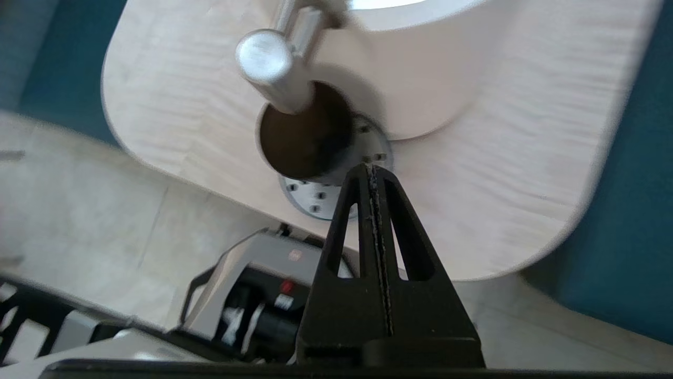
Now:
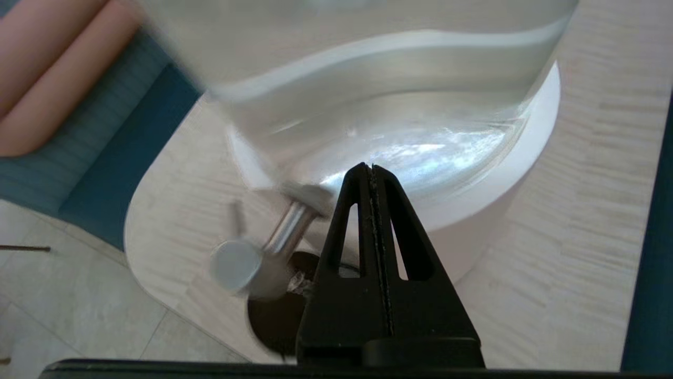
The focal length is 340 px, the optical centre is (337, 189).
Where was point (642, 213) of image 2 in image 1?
[639, 37]
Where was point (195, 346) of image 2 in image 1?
[197, 229]
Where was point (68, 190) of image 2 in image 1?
[22, 82]
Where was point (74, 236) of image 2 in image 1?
[45, 139]
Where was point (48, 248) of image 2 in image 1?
[22, 152]
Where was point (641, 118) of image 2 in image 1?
out of view
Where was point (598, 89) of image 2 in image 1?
out of view
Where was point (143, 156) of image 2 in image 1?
[99, 36]
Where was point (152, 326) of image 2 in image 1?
[151, 217]
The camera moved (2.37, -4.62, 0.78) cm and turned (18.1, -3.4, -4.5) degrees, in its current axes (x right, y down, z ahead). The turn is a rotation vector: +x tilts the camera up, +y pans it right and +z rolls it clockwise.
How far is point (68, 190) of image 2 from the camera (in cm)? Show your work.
Match in image 1: (22, 82)
Lens distortion: small
With the camera's turn undone = (22, 82) rotated by (-18.1, 3.4, 4.5) degrees = (77, 174)
Disparity in y = 174 - 190 = -16 px
Pixels from centre = 174 - 189 = -15 px
Depth = (focal length * move down - pixels from centre * move ahead) / disparity = (340 * (-4.62) - (-15) * 0.78) / (-16) = (-1570.8 - (-11.7)) / (-16) = -1559.1 / (-16) = 97.4 cm
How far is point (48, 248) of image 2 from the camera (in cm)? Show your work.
Match in image 1: (22, 152)
Lens distortion: small
With the camera's turn undone = (22, 152) rotated by (-18.1, 3.4, 4.5) degrees = (56, 237)
Disparity in y = 237 - 248 = -11 px
Pixels from centre = 237 - 189 = 48 px
Depth = (focal length * move down - pixels from centre * move ahead) / disparity = (340 * (-4.62) - 48 * 0.78) / (-11) = (-1570.8 - 37.44) / (-11) = -1608.24 / (-11) = 146.2 cm
